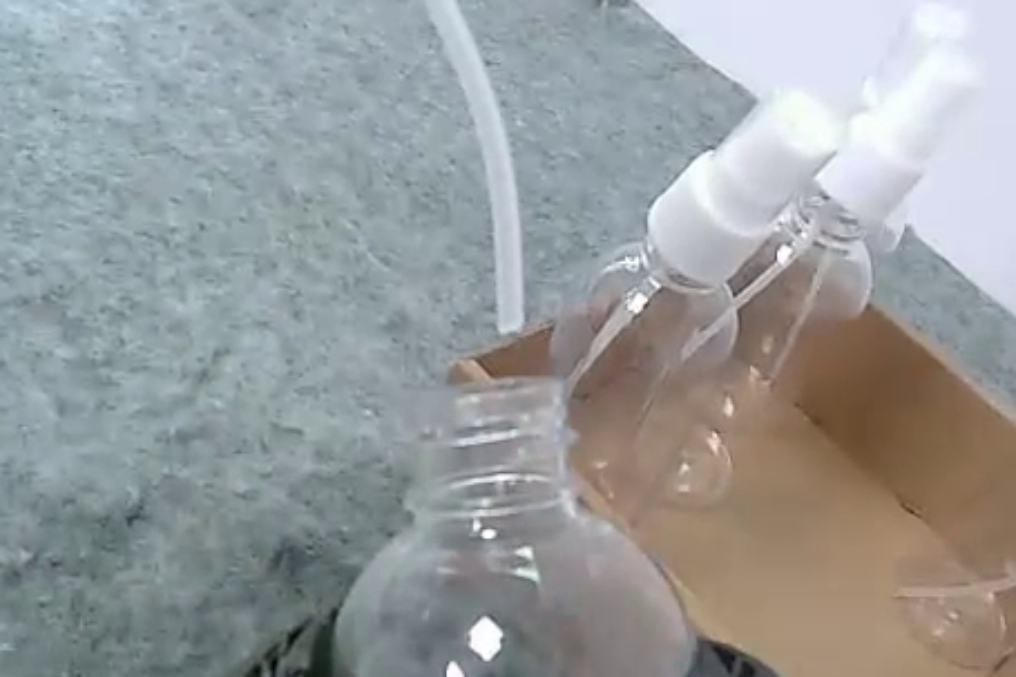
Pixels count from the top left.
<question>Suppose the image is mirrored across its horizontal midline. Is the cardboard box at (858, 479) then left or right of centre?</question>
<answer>Right.</answer>
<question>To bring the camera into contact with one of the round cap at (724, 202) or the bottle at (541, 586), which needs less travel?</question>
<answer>The bottle.</answer>
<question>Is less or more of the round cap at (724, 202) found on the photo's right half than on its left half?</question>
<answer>More.</answer>
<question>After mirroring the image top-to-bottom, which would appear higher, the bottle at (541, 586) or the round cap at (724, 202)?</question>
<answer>The bottle.</answer>
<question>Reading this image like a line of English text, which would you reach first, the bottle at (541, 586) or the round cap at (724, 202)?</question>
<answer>The bottle.</answer>
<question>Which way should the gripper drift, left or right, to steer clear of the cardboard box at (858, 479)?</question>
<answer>Left.</answer>
